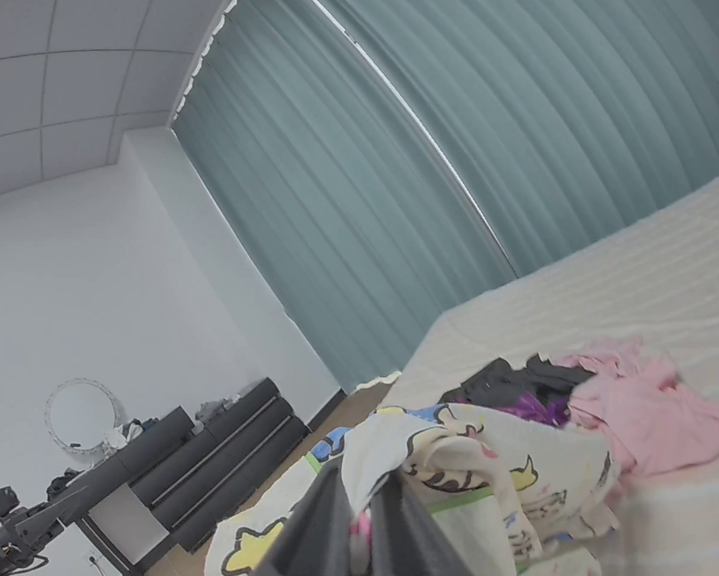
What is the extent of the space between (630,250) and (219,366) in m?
2.545

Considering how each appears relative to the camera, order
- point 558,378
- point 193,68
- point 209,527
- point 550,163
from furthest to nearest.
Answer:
point 193,68 > point 209,527 > point 550,163 > point 558,378

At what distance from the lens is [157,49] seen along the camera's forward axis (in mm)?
1622

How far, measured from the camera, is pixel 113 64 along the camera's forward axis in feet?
4.827

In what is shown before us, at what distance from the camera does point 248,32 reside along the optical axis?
66.15 inches

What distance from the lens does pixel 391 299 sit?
6.480ft

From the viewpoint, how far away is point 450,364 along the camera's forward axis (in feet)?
3.060

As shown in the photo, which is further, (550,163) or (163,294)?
(163,294)

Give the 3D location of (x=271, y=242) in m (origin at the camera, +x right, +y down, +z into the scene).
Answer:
(-0.668, -0.347, 2.301)

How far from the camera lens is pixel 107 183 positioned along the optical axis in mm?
2166

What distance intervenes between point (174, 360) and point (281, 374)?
0.822 metres

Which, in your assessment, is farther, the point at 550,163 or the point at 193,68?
the point at 193,68

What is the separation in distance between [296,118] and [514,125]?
4.152 ft

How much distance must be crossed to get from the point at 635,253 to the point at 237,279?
7.756ft

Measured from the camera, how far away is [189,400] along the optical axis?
6.560 ft

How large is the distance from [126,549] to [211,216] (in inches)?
98.15

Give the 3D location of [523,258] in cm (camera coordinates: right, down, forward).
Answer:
(82.4, -14.9, 145.8)

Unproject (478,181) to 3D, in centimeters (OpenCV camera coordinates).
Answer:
(57.9, -52.0, 143.3)

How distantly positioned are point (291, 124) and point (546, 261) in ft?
5.510

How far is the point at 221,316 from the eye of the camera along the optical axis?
7.189ft

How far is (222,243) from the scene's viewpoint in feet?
7.734

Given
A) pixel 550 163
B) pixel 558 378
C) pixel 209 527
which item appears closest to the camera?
pixel 558 378
